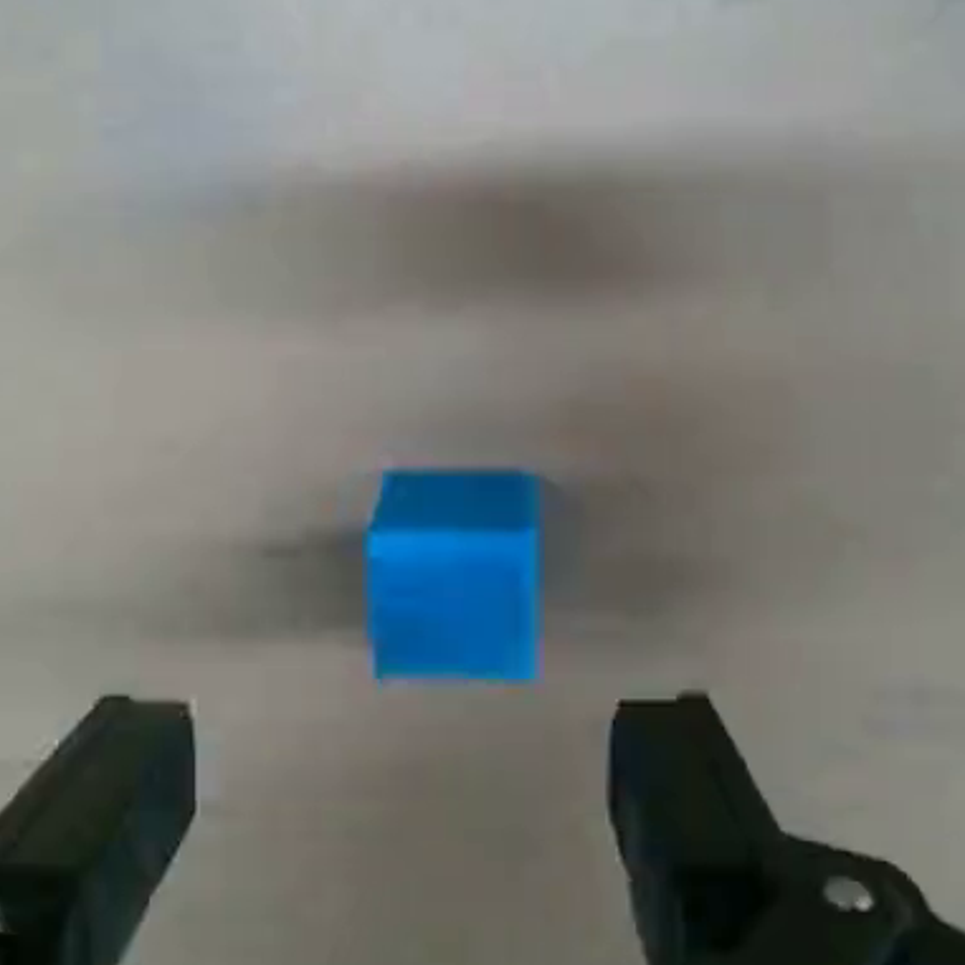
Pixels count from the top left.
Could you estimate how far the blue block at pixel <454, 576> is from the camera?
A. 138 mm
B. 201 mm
B

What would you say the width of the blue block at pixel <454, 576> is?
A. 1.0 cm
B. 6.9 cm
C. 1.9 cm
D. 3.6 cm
D

